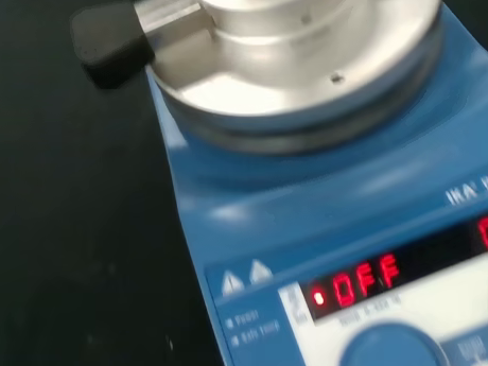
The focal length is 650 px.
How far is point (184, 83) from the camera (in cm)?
29.4
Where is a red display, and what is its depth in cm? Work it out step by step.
Position in the image: (342, 289)
Edges: (423, 238), (436, 271)
Size in pixels = sqrt((436 - 423)**2 + (271 - 238)**2) = 35 px
True size ~ 1.4 cm
Depth = focal length * true size / size in pixels = 650 * 1.4 / 35 = 26.0 cm
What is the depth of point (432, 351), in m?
0.249
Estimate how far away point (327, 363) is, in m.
0.255
